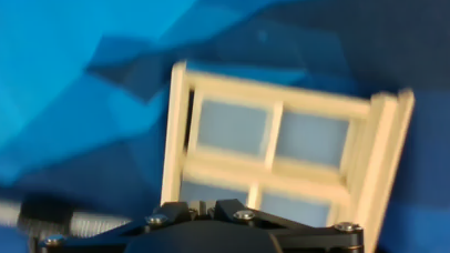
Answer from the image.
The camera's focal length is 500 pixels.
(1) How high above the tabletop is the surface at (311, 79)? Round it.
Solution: 0 centimeters
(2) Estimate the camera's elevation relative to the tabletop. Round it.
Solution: 36 centimeters
